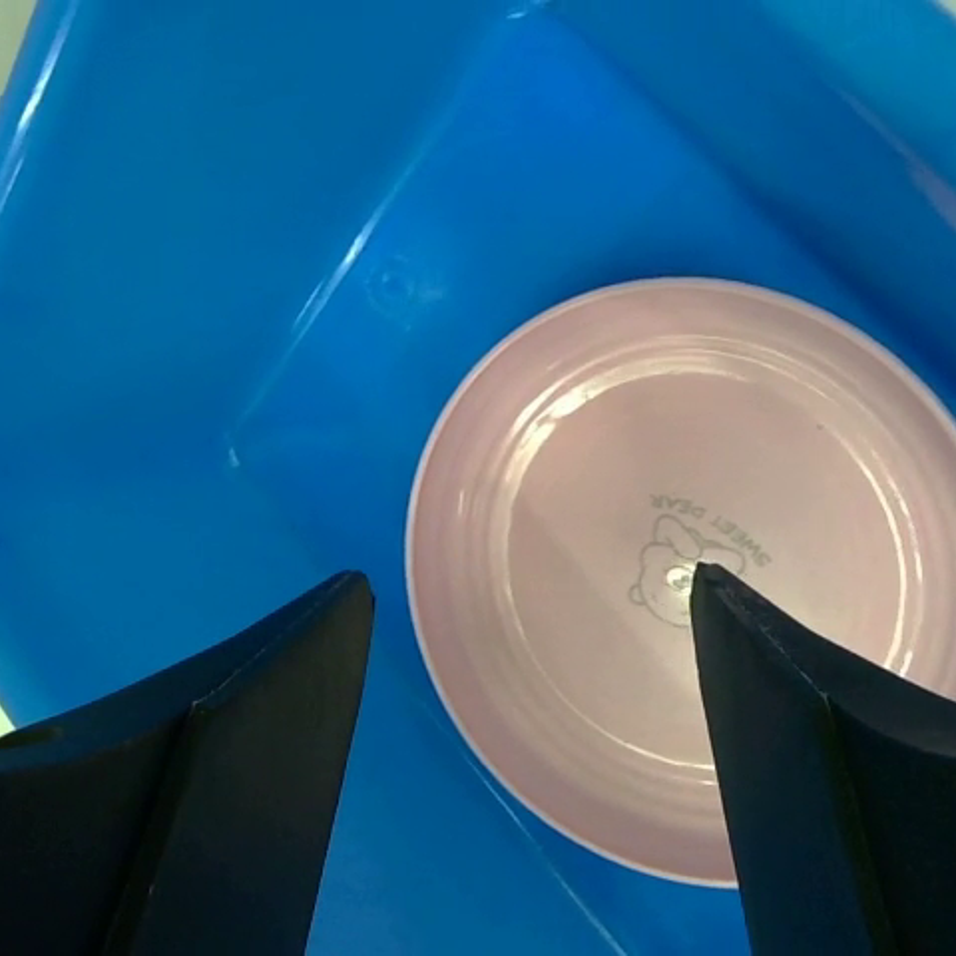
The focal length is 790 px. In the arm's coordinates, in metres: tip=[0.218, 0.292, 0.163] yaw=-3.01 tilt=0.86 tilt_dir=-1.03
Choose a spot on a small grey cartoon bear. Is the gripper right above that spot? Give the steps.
Small grey cartoon bear: pixel (662, 588)
Going straight down, the gripper lands at: (690, 511)
Error right in the image ≈ -0.009 m
Error up in the image ≈ -0.026 m
Image right, in the arm's axes = (cos(yaw), sin(yaw)) = (cos(-3.01), sin(-3.01)) = (-0.991, -0.131)
Image up, in the arm's axes = (-sin(yaw), cos(yaw)) = (0.131, -0.991)
Move = error right × image right + error up × image up = -0.009 × (-0.991, -0.131) + (-0.026) × (0.131, -0.991) = (0.006, 0.027) m
Goal = tip + move = (0.218, 0.292) + (0.006, 0.027) = (0.224, 0.319) m
Length of the move = √(0.006² + 0.027²) = 0.028 m
Lined up (within 0.02 m)? 0.028 ≥ 0.02, so no
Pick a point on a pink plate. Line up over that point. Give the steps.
Pink plate: pixel (662, 427)
Going straight down, the gripper lands at: (690, 511)
Error right in the image ≈ -0.009 m
Error up in the image ≈ 0.026 m
Image right, in the arm's axes = (cos(yaw), sin(yaw)) = (cos(-3.01), sin(-3.01)) = (-0.991, -0.131)
Image up, in the arm's axes = (-sin(yaw), cos(yaw)) = (0.131, -0.991)
Move = error right × image right + error up × image up = -0.009 × (-0.991, -0.131) + 0.026 × (0.131, -0.991) = (0.012, -0.025) m
Goal = tip + move = (0.218, 0.292) + (0.012, -0.025) = (0.230, 0.267) m
Length of the move = √(0.012² + (-0.025)²) = 0.028 m
Lined up to begin with (within 0.02 m)? 0.028 ≥ 0.02, so no
